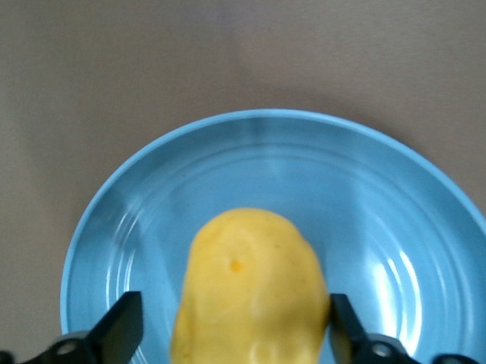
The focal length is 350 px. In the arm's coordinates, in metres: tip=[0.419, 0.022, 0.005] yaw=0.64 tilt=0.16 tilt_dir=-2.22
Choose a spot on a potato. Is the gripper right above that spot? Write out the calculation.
Potato: pixel (246, 302)
Spot straight below the gripper: (238, 304)
Gap right in the image ≈ 0.011 m
Gap up in the image ≈ 0.023 m
Image right, in the arm's axes = (cos(yaw), sin(yaw)) = (cos(0.64), sin(0.64)) = (0.802, 0.597)
Image up, in the arm's axes = (-sin(yaw), cos(yaw)) = (-0.597, 0.802)
Move = gap right × image right + gap up × image up = 0.011 × (0.802, 0.597) + 0.023 × (-0.597, 0.802) = (-0.005, 0.025) m
Target = tip + move = (0.419, 0.022) + (-0.005, 0.025) = (0.414, 0.047) m
Distance to move = √((-0.005)² + 0.025²) = 0.025 m
Lined up (within 0.02 m)? 0.025 ≥ 0.02, so no
